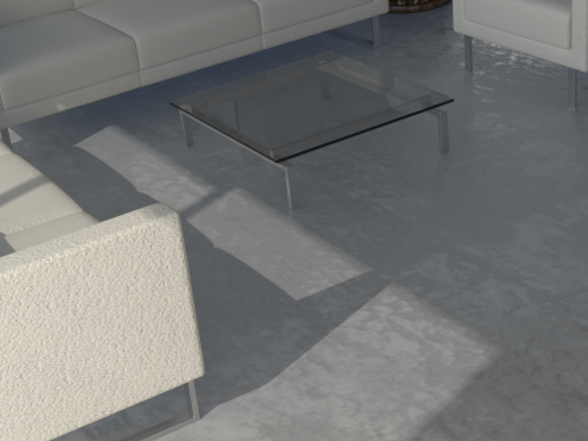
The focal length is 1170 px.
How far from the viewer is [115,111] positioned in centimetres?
491

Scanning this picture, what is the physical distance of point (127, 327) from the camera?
262 cm

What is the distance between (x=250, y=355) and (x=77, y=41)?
1.92 meters

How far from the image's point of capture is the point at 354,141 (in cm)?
436

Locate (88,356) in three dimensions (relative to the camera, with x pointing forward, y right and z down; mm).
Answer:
(2588, -458, 303)

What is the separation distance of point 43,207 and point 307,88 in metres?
1.45

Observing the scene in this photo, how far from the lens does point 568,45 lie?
432 centimetres

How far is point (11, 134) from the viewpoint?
480 cm

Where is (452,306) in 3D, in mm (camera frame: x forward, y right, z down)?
(3252, 434, 237)

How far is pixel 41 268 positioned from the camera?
2.45 m

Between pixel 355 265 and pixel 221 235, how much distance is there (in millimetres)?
505

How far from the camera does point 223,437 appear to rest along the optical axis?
9.24ft

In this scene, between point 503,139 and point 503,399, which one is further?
point 503,139

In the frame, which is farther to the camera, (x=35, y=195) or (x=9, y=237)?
(x=35, y=195)

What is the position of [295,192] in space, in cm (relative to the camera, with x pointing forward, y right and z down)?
(388, 1, -9)

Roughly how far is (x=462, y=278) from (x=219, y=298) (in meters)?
0.70

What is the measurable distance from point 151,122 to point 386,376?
6.92ft

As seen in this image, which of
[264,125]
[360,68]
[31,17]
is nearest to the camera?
[264,125]

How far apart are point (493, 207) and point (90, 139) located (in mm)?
1718

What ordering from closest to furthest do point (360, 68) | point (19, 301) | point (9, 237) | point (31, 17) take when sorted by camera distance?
1. point (19, 301)
2. point (9, 237)
3. point (360, 68)
4. point (31, 17)

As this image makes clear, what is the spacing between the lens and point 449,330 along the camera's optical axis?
315cm

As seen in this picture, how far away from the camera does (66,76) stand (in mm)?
4477

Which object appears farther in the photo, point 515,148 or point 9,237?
point 515,148
